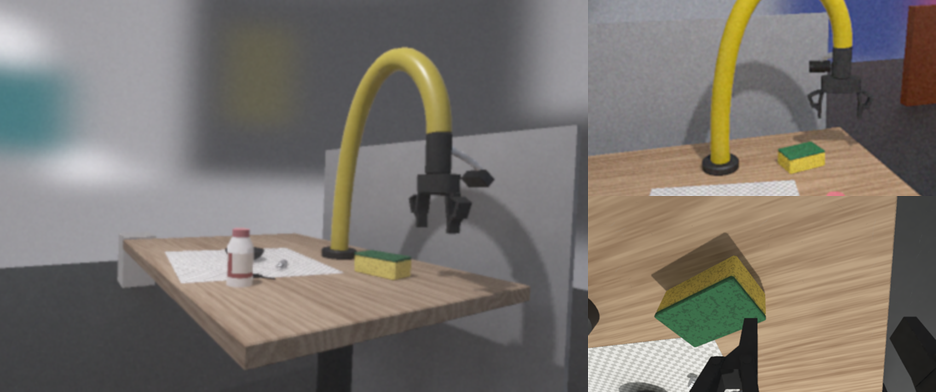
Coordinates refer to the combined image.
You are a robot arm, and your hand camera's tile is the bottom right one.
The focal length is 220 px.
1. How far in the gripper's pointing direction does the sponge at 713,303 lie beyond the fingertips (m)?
0.061 m.
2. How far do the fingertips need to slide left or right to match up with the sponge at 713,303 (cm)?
Left by 8.8 cm.
